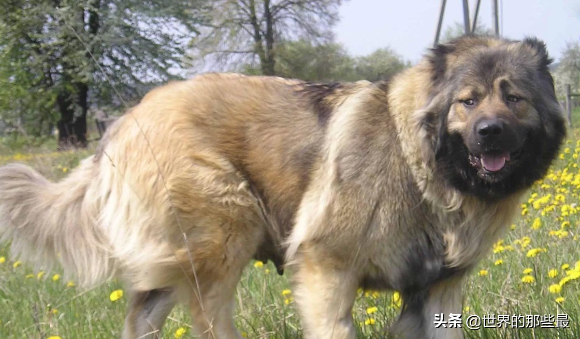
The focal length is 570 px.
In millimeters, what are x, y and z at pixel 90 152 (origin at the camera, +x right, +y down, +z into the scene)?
(-3270, -281, 9430)

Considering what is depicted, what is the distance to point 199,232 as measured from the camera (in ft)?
9.18

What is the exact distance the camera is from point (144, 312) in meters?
3.12

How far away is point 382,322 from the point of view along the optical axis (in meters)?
3.20

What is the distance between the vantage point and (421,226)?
263 centimetres

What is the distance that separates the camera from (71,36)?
731 inches

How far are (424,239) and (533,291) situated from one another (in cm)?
93

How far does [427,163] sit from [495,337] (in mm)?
902

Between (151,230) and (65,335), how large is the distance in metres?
0.80

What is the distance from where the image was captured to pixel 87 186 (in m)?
3.10

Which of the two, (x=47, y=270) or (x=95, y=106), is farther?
(x=95, y=106)

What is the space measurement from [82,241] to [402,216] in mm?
1659

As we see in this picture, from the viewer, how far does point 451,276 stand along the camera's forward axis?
2758 mm

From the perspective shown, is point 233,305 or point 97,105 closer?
point 233,305

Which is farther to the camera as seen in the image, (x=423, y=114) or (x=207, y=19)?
(x=207, y=19)

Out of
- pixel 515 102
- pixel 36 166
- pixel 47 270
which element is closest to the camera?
pixel 515 102

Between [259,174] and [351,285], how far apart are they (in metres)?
0.71

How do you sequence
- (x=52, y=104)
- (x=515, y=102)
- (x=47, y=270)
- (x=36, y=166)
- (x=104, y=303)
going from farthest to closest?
(x=52, y=104) > (x=36, y=166) > (x=104, y=303) > (x=47, y=270) > (x=515, y=102)

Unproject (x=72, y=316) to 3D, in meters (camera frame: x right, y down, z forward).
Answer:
(-1.30, 0.88, 3.44)

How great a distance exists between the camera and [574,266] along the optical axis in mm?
3502

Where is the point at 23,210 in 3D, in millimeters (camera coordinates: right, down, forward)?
(-1383, 212, 2988)

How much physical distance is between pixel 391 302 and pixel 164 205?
1426 millimetres

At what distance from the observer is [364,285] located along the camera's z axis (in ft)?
9.18
